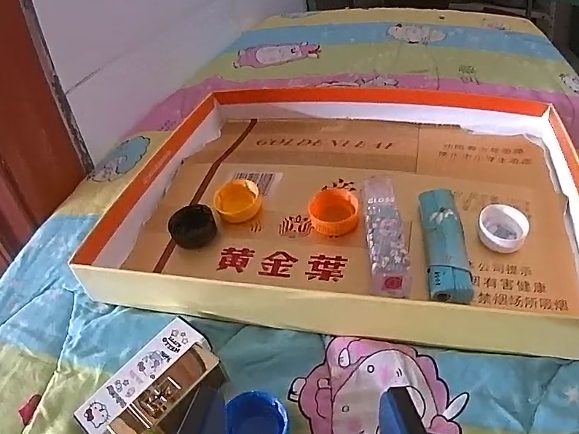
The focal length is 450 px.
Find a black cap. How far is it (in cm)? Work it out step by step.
Location: (191, 226)
Edge pixels: (170, 235), (215, 219)
Span in the image = √((215 - 170)² + (235 - 219)²) = 48 px
True span ≈ 3.1 cm
Depth = focal length × true span / span in the image = 450 × 3.1 / 48 = 29.1 cm
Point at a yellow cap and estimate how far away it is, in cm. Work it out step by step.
Location: (237, 199)
Edge pixels: (217, 212), (259, 191)
Span in the image = √((259 - 217)² + (212 - 191)²) = 47 px
True span ≈ 3.1 cm
Depth = focal length × true span / span in the image = 450 × 3.1 / 47 = 29.7 cm
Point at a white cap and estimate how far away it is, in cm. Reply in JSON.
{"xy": [503, 227], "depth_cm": 25.2}
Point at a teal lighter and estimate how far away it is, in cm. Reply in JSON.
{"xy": [444, 245], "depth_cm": 23.5}
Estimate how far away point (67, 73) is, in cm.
33.6
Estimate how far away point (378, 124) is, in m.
0.36
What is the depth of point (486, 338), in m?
0.19
